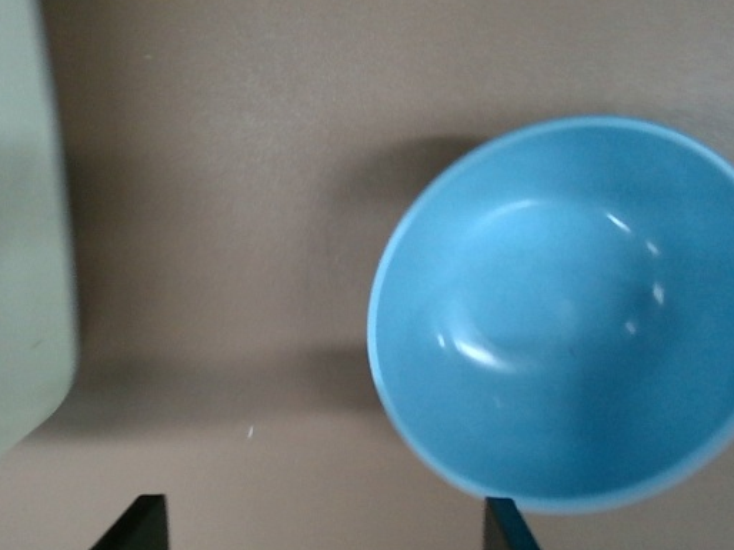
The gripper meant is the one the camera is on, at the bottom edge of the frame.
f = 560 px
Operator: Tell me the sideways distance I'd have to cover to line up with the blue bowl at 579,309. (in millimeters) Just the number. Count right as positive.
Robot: +98
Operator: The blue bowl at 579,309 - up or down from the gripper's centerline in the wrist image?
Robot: up
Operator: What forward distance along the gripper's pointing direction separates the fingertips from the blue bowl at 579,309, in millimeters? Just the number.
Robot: 64
